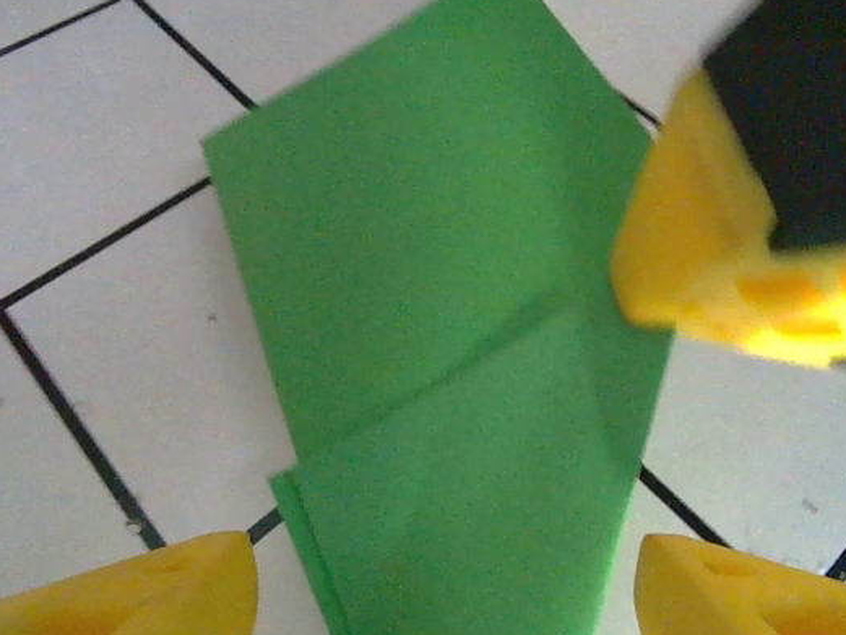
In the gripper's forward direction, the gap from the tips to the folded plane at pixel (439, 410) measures 4.6 centimeters.
